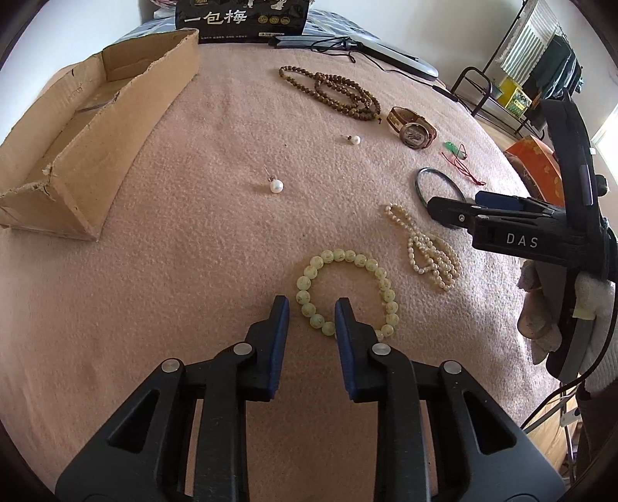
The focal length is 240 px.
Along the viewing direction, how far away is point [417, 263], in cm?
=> 15.7 centimetres
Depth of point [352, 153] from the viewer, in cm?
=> 19.3 centimetres
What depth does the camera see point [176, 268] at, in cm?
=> 11.8 centimetres
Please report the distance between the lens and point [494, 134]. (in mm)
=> 1376 millimetres
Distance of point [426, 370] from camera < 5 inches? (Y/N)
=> Y
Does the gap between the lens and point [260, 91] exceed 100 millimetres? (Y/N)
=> Y
